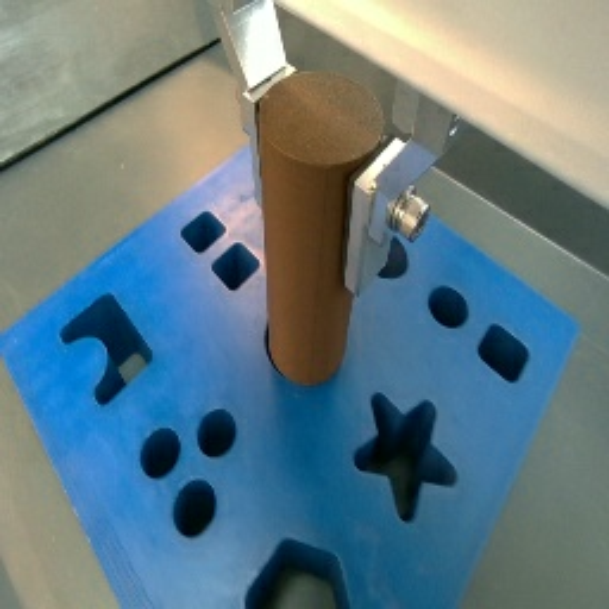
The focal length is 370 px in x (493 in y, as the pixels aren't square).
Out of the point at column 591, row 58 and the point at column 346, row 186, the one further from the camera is the point at column 346, row 186.
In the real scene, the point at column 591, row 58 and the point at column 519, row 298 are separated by 0.17 meters, point to point.
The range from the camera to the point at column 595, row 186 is 0.06 meters.
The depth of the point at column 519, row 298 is 0.21 meters.
